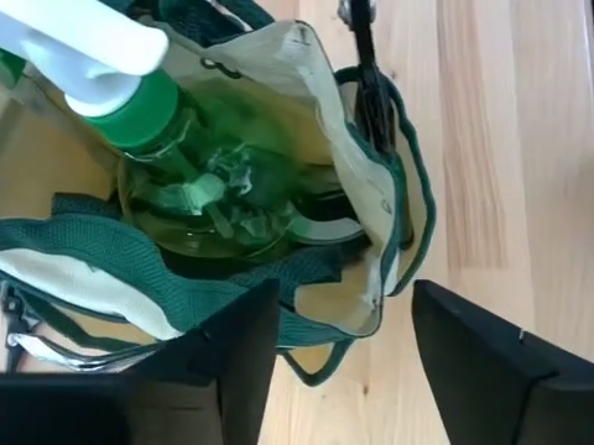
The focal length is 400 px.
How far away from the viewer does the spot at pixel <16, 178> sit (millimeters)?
Somewhere near 167 millimeters.

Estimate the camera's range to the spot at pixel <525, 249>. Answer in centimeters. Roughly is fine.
Estimated at 23 centimeters.

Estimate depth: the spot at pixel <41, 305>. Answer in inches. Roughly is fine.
The spot at pixel <41, 305> sits about 6 inches away.

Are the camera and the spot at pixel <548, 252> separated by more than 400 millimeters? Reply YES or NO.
NO

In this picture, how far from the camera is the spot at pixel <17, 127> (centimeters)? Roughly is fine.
Roughly 17 centimeters from the viewpoint.

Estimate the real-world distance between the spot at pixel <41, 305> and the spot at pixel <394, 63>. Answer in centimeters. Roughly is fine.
That's roughly 24 centimeters.

